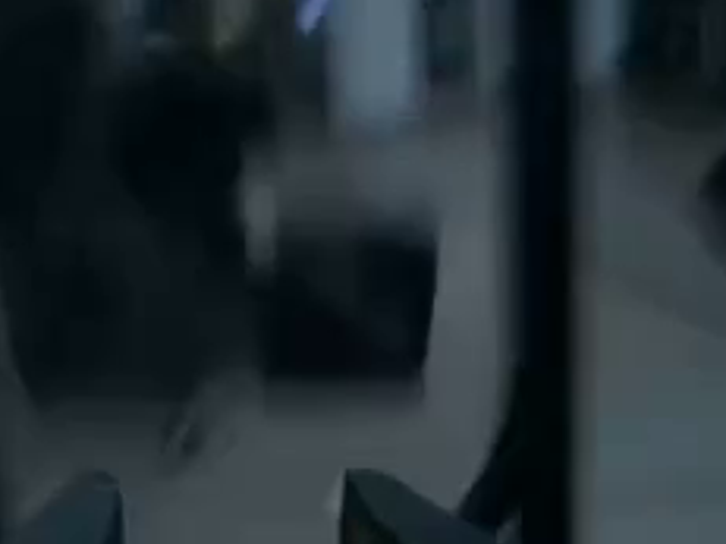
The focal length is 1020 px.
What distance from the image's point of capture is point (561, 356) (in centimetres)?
65.2

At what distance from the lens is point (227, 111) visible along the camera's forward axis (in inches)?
13.43

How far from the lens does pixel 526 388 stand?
2.165 feet

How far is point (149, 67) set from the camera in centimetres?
35.6

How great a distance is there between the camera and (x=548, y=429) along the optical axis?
666mm

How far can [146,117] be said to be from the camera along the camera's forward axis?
1.151 feet

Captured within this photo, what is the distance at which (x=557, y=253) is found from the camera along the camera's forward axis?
0.633 m

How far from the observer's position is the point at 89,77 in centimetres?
35.2

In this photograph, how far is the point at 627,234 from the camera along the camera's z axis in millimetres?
4486
